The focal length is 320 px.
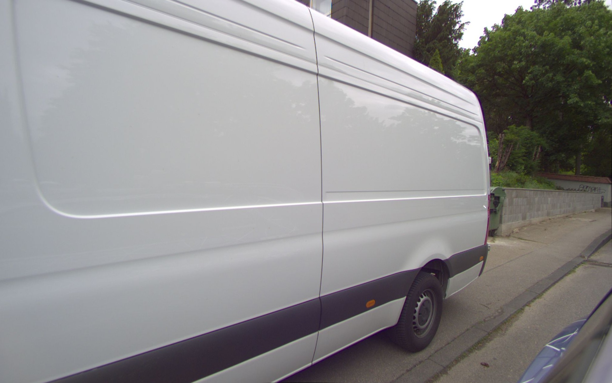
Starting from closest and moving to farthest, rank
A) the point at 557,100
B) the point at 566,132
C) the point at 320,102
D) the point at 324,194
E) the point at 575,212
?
the point at 320,102
the point at 324,194
the point at 575,212
the point at 566,132
the point at 557,100

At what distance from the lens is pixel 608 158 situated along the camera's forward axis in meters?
25.9

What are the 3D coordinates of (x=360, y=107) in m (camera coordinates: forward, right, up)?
(2.09, 0.38, 0.51)

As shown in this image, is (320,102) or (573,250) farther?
(573,250)

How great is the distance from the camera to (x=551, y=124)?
22824 mm

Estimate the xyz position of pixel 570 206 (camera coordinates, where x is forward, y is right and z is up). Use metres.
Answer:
(15.49, 13.13, -0.90)

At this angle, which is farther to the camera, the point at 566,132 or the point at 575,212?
the point at 566,132

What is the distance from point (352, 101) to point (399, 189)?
0.87m

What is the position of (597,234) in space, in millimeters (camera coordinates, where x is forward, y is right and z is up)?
(9571, 8949, -1341)

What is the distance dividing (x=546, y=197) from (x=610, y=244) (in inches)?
156

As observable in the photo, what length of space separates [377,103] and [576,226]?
41.4 feet

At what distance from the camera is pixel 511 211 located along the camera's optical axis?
9842 millimetres

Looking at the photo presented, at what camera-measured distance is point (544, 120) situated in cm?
2356

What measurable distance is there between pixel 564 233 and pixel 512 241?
2.69m

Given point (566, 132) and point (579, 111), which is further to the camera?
point (579, 111)

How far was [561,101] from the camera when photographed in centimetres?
2167

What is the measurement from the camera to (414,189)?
2.69 metres

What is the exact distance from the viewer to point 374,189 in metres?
2.23

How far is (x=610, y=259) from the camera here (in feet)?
23.0

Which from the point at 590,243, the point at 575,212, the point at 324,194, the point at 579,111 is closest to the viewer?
the point at 324,194

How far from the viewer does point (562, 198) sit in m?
14.3

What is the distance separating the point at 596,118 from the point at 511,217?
1951cm

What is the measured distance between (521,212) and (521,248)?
384cm
